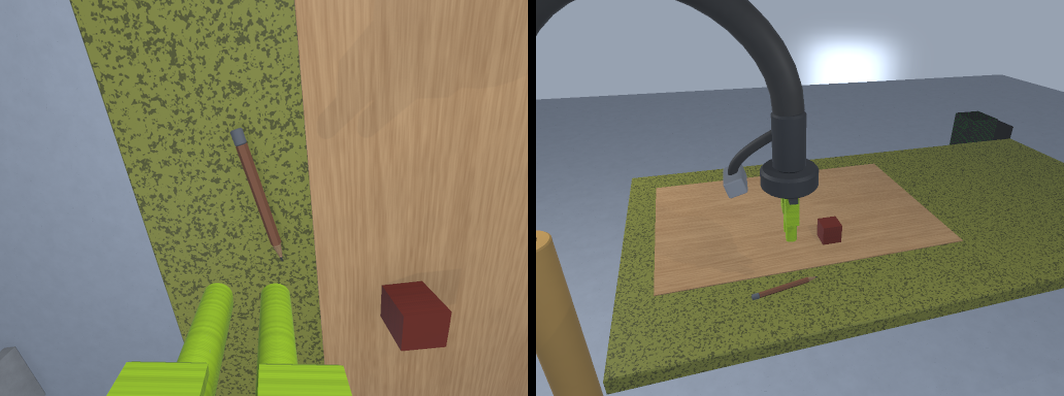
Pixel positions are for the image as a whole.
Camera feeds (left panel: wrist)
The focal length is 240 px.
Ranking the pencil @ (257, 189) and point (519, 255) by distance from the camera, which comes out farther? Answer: Point (519, 255)
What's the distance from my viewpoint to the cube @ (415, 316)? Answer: 19.2 centimeters
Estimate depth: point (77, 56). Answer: 81.8 centimeters
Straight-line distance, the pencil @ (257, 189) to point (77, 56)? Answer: 100.8 centimeters
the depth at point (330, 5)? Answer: 15.6 centimeters
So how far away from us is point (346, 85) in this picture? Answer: 17.2 centimeters
